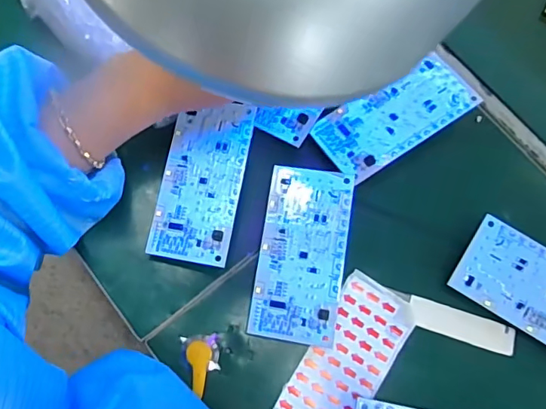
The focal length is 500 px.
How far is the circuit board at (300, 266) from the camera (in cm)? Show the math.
Opposite edges: (316, 169), (288, 342)
Physical size ~ 11.6 cm
Apparent size = sqrt((316 - 288)**2 + (342 - 169)**2) = 175 px
Depth = focal length * physical size / apparent size = 500 * 11.6 / 175 = 33.1 cm
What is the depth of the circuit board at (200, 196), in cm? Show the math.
Opposite edges: (227, 104), (194, 265)
Physical size ~ 11.4 cm
Apparent size = sqrt((227 - 194)**2 + (265 - 104)**2) = 164 px
Depth = focal length * physical size / apparent size = 500 * 11.4 / 164 = 34.8 cm
